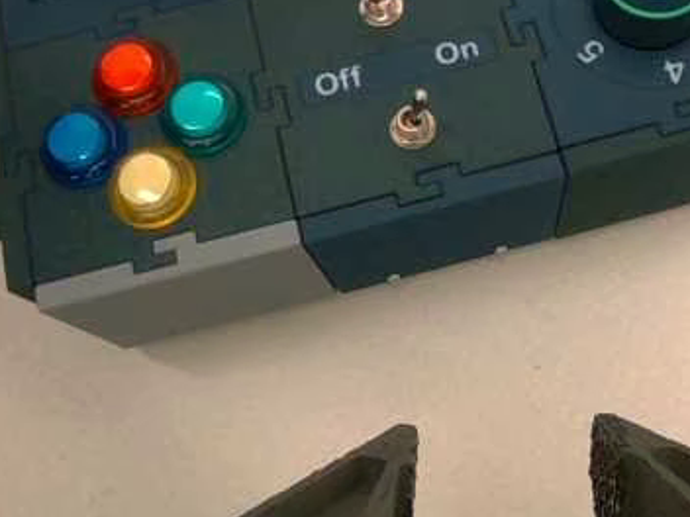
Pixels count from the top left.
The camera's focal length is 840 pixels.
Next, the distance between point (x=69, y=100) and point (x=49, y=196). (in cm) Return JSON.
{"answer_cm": 4.0}

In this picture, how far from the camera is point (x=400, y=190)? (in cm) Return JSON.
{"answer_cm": 30.8}

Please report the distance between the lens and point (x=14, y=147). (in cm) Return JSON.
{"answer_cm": 34.0}

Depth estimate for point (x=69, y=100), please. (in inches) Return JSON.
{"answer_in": 13.5}

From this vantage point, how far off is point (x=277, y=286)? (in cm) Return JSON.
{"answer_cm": 34.7}

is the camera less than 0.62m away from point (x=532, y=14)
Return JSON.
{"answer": true}

